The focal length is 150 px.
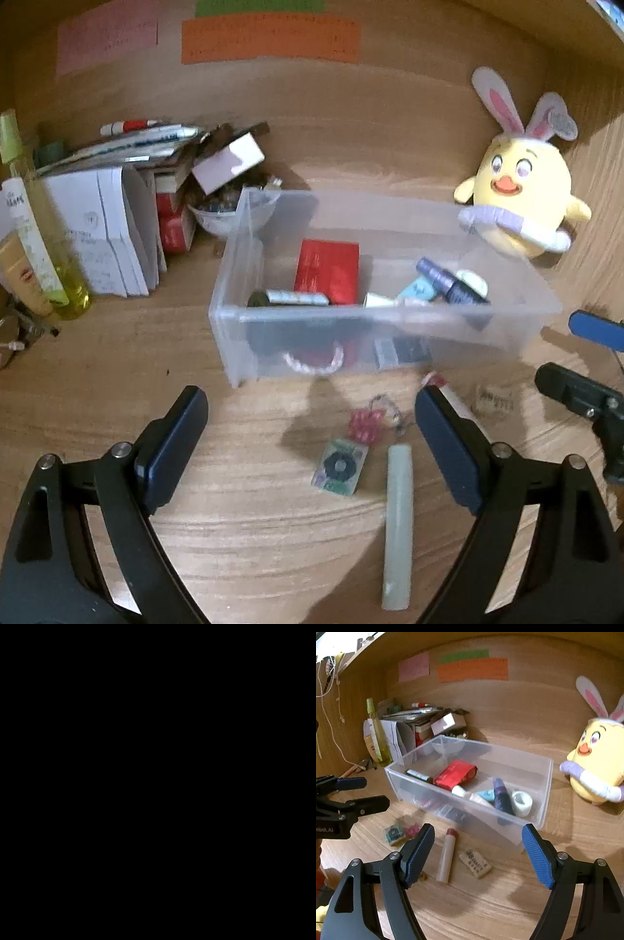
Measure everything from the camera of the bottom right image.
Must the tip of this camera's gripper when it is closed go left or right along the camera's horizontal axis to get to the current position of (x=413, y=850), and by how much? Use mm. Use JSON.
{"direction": "left", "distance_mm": 41}

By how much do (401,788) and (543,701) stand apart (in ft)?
1.200

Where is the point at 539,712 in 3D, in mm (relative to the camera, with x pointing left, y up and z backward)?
(-170, 185, -298)

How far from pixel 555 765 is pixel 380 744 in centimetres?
50.8

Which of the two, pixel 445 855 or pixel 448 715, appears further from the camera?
pixel 448 715

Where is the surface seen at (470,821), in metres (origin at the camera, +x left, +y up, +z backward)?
(-0.001, -0.045, -0.185)

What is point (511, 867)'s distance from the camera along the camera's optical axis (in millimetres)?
165

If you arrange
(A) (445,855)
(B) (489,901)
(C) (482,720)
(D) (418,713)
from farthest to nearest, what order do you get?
(C) (482,720) → (D) (418,713) → (A) (445,855) → (B) (489,901)

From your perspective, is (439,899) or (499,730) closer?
(439,899)

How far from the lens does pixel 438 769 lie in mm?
348

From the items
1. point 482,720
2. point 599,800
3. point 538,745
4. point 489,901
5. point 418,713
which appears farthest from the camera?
point 482,720

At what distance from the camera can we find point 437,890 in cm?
14.5

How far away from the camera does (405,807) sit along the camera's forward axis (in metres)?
0.263

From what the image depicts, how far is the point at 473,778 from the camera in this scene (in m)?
0.310

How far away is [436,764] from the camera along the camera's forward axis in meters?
0.342

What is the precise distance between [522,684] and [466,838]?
35.5 cm

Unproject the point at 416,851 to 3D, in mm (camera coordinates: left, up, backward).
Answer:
(32, -38, -77)

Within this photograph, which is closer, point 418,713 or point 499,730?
point 418,713

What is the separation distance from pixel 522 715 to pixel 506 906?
0.390m

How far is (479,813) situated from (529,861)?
0.099m

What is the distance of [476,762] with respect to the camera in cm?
32.4

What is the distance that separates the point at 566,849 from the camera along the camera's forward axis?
0.560 ft

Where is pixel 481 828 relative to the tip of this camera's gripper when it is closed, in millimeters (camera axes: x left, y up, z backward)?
(-8, -15, -55)

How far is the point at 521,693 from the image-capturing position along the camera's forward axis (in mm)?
292

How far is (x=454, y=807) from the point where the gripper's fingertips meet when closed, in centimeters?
6.3

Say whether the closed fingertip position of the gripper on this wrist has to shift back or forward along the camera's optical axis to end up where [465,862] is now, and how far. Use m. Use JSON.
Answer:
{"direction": "forward", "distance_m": 0.038}

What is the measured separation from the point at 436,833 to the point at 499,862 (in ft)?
0.342
